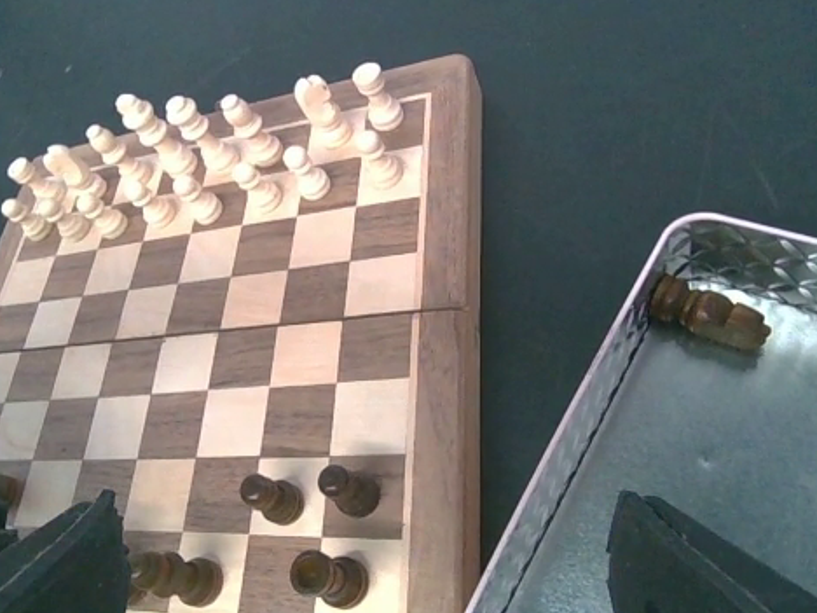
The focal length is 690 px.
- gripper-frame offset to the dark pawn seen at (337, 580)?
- left 0.007 metres, down 0.107 metres, forward 0.088 metres
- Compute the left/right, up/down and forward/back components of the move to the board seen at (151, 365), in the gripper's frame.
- left 0.097 metres, down 0.095 metres, forward 0.198 metres
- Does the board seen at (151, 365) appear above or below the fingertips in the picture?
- above
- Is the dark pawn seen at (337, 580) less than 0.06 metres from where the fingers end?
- no
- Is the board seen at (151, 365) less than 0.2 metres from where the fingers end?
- no
